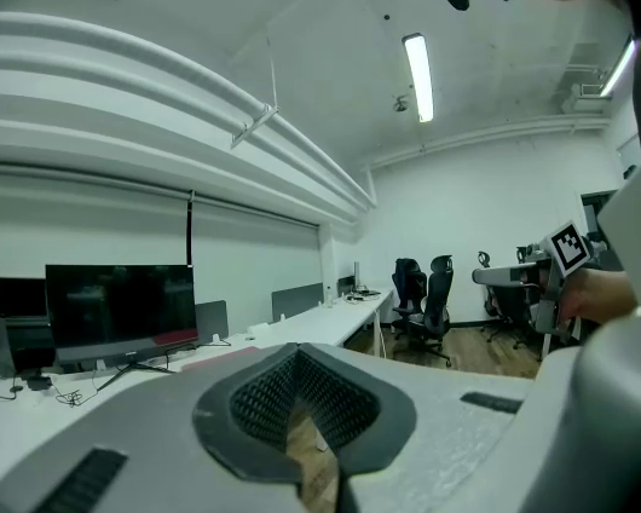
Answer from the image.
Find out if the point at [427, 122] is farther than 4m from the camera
no
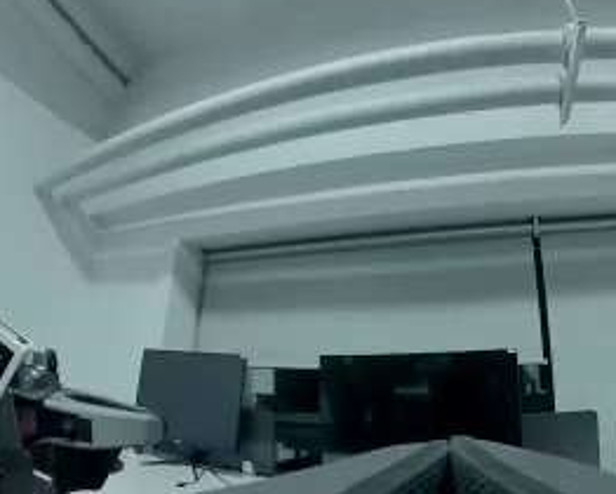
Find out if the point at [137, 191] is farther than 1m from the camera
yes
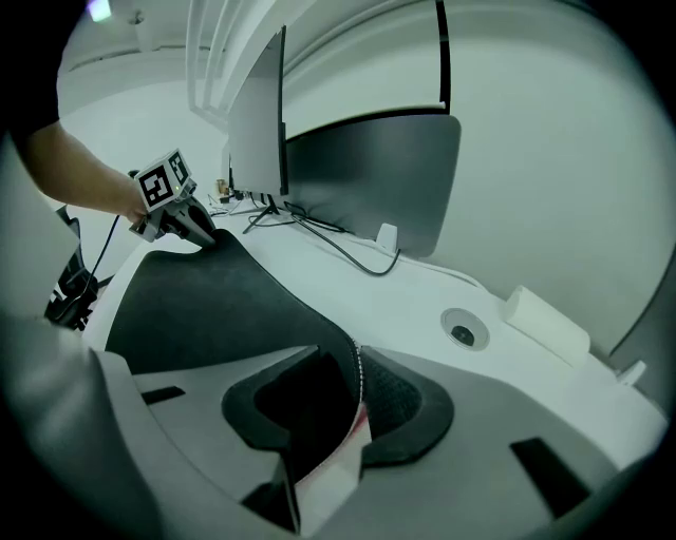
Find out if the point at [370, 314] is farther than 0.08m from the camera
yes
